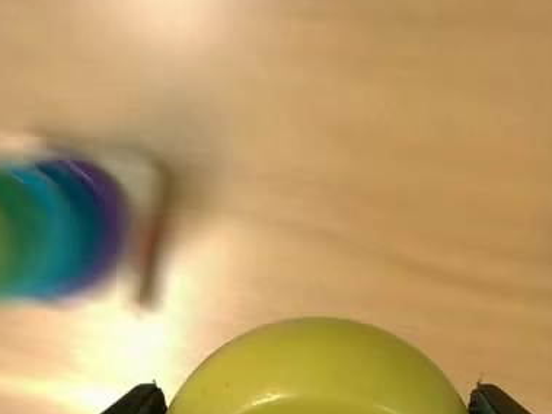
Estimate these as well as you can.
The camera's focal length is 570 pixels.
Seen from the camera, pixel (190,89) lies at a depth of 31.0 cm.
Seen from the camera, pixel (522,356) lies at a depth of 28.0 cm.
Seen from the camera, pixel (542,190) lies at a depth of 27.5 cm.
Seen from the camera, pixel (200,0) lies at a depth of 30.7 cm.
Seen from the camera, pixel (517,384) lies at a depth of 28.1 cm.
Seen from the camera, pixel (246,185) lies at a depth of 30.6 cm.
